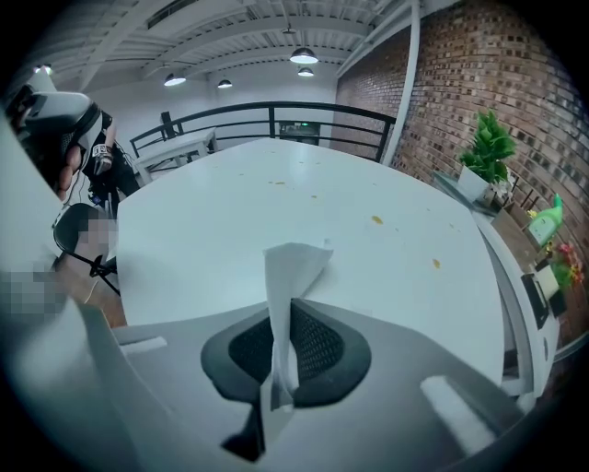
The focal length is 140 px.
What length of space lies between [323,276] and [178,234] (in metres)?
0.186

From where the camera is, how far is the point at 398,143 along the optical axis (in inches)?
48.24

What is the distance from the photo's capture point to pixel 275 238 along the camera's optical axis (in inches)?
6.02

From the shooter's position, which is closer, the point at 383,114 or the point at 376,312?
the point at 376,312

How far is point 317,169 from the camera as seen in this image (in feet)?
0.948

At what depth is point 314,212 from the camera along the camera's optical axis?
0.185 metres

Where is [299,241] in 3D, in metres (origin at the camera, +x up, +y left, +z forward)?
(-0.015, -0.007, 0.150)

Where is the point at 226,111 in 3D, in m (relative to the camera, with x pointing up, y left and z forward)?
(1.415, 0.796, 1.288)

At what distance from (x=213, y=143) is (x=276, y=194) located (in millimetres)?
1658

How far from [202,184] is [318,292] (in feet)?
0.924

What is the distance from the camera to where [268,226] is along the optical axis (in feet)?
0.544

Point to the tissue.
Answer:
[294, 267]

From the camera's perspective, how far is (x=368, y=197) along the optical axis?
0.711ft

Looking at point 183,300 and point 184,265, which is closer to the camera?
point 183,300

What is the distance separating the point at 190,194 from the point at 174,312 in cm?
21.0

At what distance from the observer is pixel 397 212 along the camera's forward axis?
0.629ft

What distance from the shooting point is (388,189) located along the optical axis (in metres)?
0.243

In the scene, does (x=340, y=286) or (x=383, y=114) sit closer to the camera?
(x=340, y=286)
